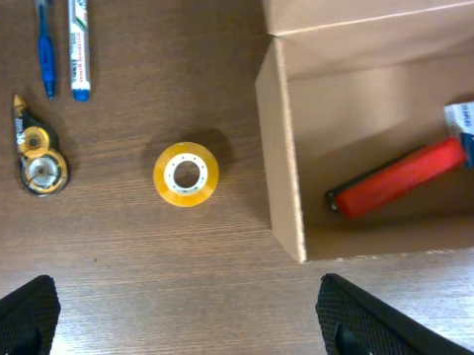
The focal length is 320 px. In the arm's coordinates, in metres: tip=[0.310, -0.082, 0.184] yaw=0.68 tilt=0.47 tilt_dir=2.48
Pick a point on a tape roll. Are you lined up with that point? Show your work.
Tape roll: at (186, 152)
Where the gripper would land: (215, 215)
Gap right in the image ≈ -0.024 m
Gap up in the image ≈ 0.055 m
Image right, in the arm's axes = (cos(yaw), sin(yaw)) = (cos(0.68), sin(0.68)) = (0.778, 0.629)
Image up, in the arm's axes = (-sin(yaw), cos(yaw)) = (-0.629, 0.778)
Move = gap right · image right + gap up · image up = -0.024 · (0.778, 0.629) + 0.055 · (-0.629, 0.778) = (-0.053, 0.028) m
Goal = tip + move = (0.310, -0.082) + (-0.053, 0.028) = (0.257, -0.054) m
Length of the move = √((-0.053)² + 0.028²) = 0.060 m
Lined up (within 0.02 m)? 0.060 ≥ 0.02, so no
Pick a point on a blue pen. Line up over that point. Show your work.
Blue pen: at (45, 44)
Where the gripper would land: (215, 215)
Gap right in the image ≈ -0.155 m
Gap up in the image ≈ 0.154 m
Image right, in the arm's axes = (cos(yaw), sin(yaw)) = (cos(0.68), sin(0.68)) = (0.778, 0.629)
Image up, in the arm's axes = (-sin(yaw), cos(yaw)) = (-0.629, 0.778)
Move = gap right · image right + gap up · image up = -0.155 · (0.778, 0.629) + 0.154 · (-0.629, 0.778) = (-0.217, 0.022) m
Goal = tip + move = (0.310, -0.082) + (-0.217, 0.022) = (0.093, -0.060) m
Length of the move = √((-0.217)² + 0.022²) = 0.218 m
Lined up before the move (within 0.02 m)? 0.218 ≥ 0.02, so no
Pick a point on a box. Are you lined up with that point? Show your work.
Box: at (372, 60)
Where the gripper would land: (215, 215)
Gap right in the image ≈ 0.125 m
Gap up in the image ≈ 0.128 m
Image right, in the arm's axes = (cos(yaw), sin(yaw)) = (cos(0.68), sin(0.68)) = (0.778, 0.629)
Image up, in the arm's axes = (-sin(yaw), cos(yaw)) = (-0.629, 0.778)
Move = gap right · image right + gap up · image up = 0.125 · (0.778, 0.629) + 0.128 · (-0.629, 0.778) = (0.017, 0.178) m
Goal = tip + move = (0.310, -0.082) + (0.017, 0.178) = (0.327, 0.096) m
Length of the move = √(0.017² + 0.178²) = 0.179 m
Lined up (within 0.02 m)? 0.179 ≥ 0.02, so no
